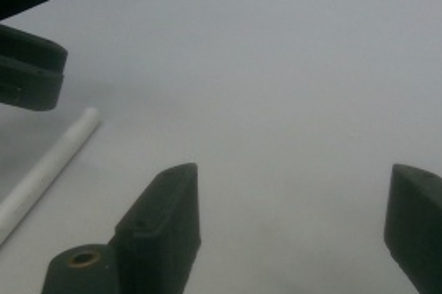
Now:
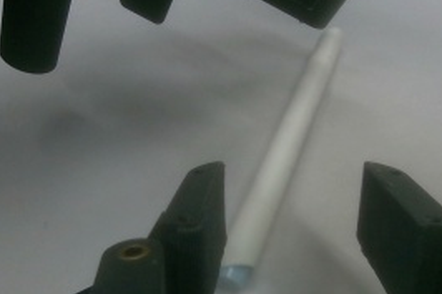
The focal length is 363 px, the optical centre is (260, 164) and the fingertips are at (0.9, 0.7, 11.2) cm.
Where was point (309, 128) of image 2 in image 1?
[41, 194]
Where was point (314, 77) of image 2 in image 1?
[56, 151]
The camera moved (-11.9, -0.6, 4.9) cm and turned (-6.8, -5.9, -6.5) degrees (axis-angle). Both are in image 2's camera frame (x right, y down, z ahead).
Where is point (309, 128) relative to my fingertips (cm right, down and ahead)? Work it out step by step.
Same point in image 1: (41, 194)
Lens distortion: small
With the camera's turn undone = (41, 194) rotated by (6.8, 5.9, 6.5) degrees = (89, 129)
Disparity in x = 89 - 309 = -220 px
Pixels from centre = 89 - 260 = -171 px
Depth = (focal length · move right - pixels from centre · move ahead) / disparity = (363 · (-11.9) - (-171) · 4.9) / (-220) = (-4319.7 - (-837.9)) / (-220) = -3481.8 / (-220) = 15.8 cm
Right of the camera = (x - centre x) · depth / focal length = (309 - 260) · 15.8 / 363 = 2.1 cm
Down from the camera = (y - centre y) · depth / focal length = (128 - 164) · 15.8 / 363 = -1.6 cm
From the fingertips = (right, down, depth) - fingertips = (2.1, -1.6, 15.8) - (0.9, 0.7, 11.2) = (1.2, -2.3, 4.6) cm
Would closing now pinch that exact spot? no
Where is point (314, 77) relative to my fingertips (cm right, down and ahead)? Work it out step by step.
Same point in image 1: (56, 151)
Lens distortion: small
With the camera's turn undone = (56, 151) rotated by (6.8, 5.9, 6.5) degrees = (105, 89)
Disparity in x = 105 - 314 = -209 px
Pixels from centre = 105 - 260 = -155 px
Depth = (focal length · move right - pixels from centre · move ahead) / disparity = (363 · (-11.9) - (-155) · 4.9) / (-209) = (-4319.7 - (-759.5)) / (-209) = -3560.2 / (-209) = 17.0 cm
Right of the camera = (x - centre x) · depth / focal length = (314 - 260) · 17.0 / 363 = 2.5 cm
Down from the camera = (y - centre y) · depth / focal length = (77 - 164) · 17.0 / 363 = -4.1 cm
From the fingertips = (right, down, depth) - fingertips = (2.5, -4.1, 17.0) - (0.9, 0.7, 11.2) = (1.6, -4.8, 5.8) cm
Would closing now pinch that exact spot? no
